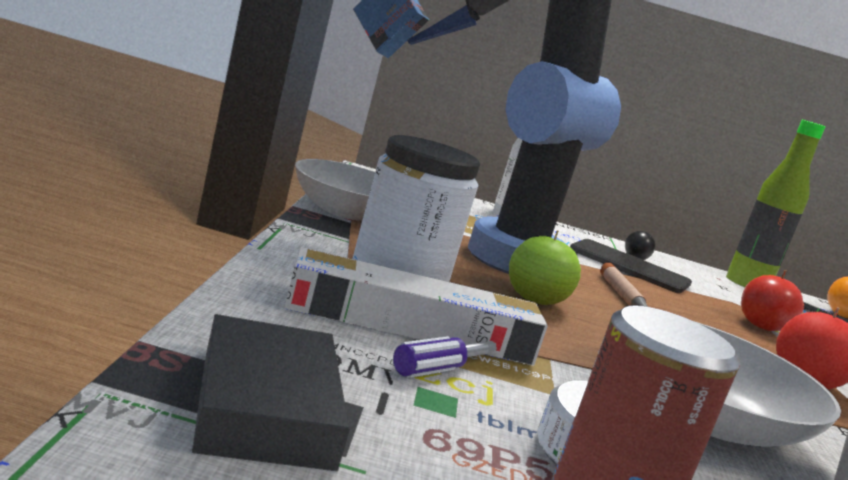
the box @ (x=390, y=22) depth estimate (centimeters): 103.2
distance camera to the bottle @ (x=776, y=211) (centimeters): 106.3
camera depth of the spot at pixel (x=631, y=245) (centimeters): 105.4
